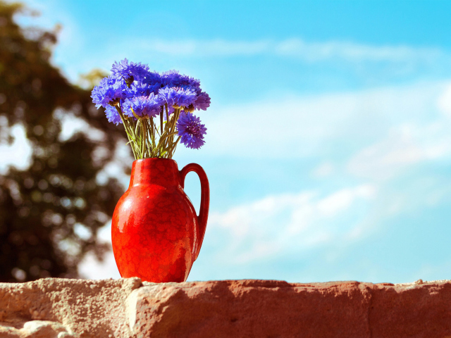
Figure out the length of the vase handle at column 202, row 199. Give it in mm. A rough figure will do.
122
wondering how long the vase neck at column 154, row 172 is
Give it in mm. A rough figure will do.
56
Give me the width of the flower stem bundle at column 153, row 108, please. Give it in mm. A rough figure will do.
142
What's the real length of the vase rim at column 153, row 159, longest dimension in mm? A rough figure will do.
50
How wide does the hand have to open to take the vase handle at column 202, row 199 in mm? A rough figure will do.
38
Can you estimate how wide the red vase at column 159, row 222 actually is in mm? A rough figure will do.
109
